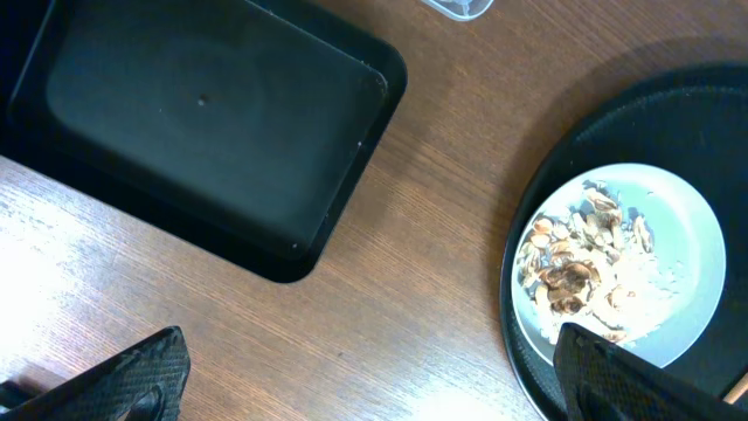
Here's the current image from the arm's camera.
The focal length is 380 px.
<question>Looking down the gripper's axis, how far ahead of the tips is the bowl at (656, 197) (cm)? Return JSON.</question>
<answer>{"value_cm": 22.1}</answer>
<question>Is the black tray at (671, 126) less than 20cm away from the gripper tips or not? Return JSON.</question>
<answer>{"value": false}</answer>
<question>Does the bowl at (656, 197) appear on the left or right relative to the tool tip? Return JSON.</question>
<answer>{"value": "right"}</answer>
